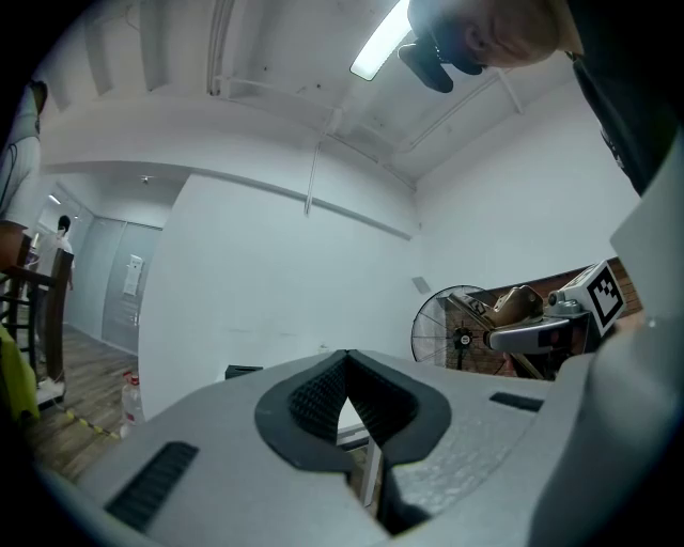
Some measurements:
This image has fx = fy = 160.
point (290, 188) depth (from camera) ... 4.0 ft.
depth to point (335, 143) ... 5.2 ft.
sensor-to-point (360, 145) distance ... 5.7 ft.
